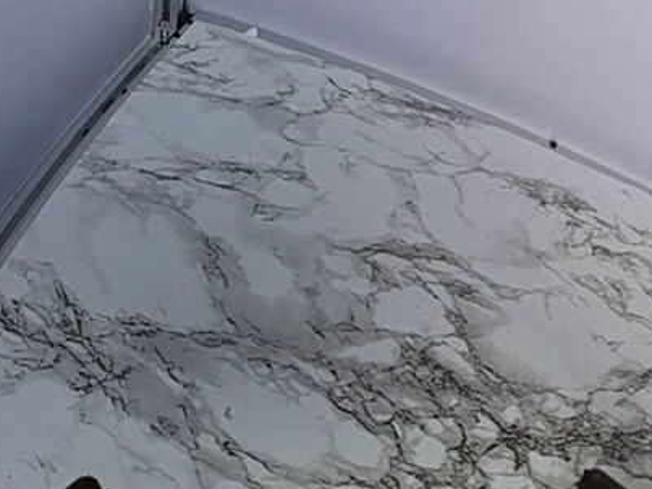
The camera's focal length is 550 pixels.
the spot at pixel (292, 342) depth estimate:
0.335 m.
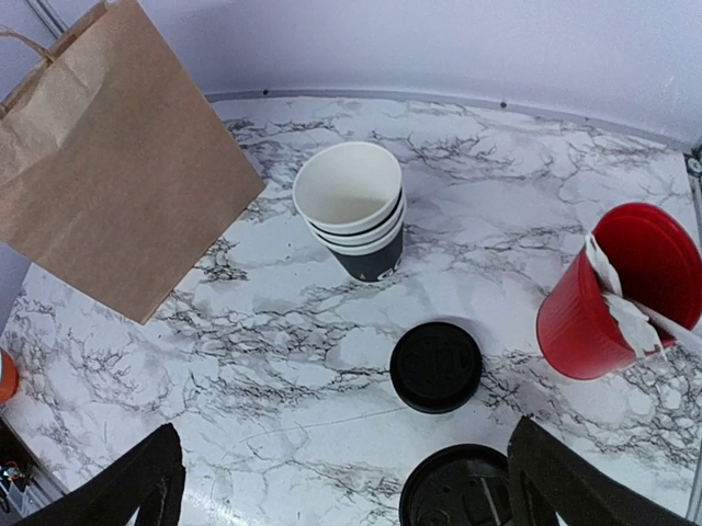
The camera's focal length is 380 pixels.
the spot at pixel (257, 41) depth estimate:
0.537 m.
